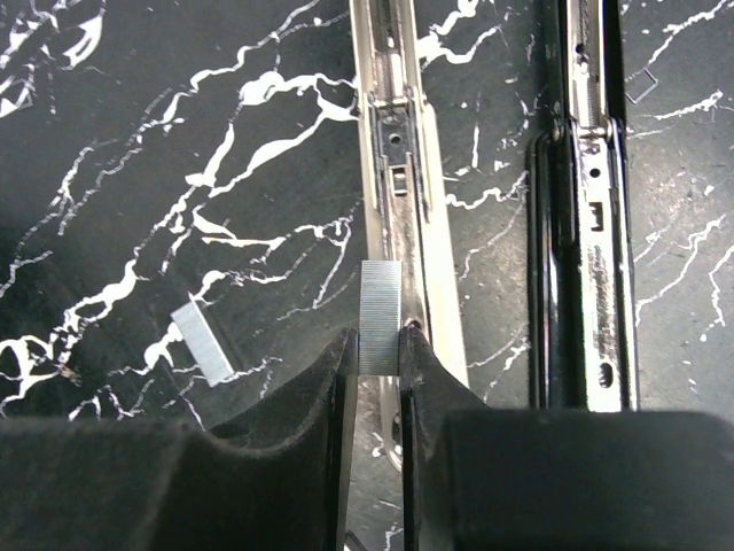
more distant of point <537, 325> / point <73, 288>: Point <73, 288>
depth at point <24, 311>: 237 millimeters
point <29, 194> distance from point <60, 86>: 52 millimeters
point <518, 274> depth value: 199 millimeters
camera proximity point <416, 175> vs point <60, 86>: Point <416, 175>
